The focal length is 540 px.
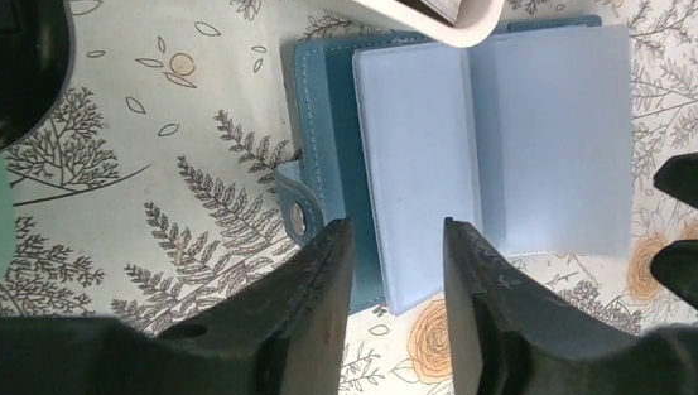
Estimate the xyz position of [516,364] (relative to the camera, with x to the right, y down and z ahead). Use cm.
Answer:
(1.9, 1.9, 6.1)

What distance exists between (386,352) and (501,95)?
11.9cm

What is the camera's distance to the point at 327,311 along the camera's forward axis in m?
0.11

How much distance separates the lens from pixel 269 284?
0.322ft

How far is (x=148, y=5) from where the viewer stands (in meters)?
0.17

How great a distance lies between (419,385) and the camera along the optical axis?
0.24 metres

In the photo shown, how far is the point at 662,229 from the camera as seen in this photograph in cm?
30.5

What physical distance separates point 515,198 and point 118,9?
16.2cm

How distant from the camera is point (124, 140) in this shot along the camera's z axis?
17.6 cm

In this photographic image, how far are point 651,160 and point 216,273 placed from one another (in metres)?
0.24

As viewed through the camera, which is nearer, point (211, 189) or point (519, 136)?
point (211, 189)

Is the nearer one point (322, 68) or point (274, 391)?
point (274, 391)

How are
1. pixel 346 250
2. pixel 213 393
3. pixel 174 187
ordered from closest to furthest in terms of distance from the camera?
pixel 213 393
pixel 346 250
pixel 174 187

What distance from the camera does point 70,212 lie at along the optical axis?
0.17m

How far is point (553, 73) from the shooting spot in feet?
0.71

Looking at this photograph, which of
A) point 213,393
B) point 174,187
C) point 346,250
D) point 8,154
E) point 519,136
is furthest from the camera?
point 519,136

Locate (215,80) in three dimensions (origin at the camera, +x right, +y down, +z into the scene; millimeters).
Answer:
(-44, -39, 184)

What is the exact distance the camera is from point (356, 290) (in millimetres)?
207

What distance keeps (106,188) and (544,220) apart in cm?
17.0

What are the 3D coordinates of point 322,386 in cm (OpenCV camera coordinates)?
(-0.5, 3.5, 10.5)

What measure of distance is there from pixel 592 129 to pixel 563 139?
13mm

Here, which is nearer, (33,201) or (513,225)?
(33,201)

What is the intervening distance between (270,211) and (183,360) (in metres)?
0.16
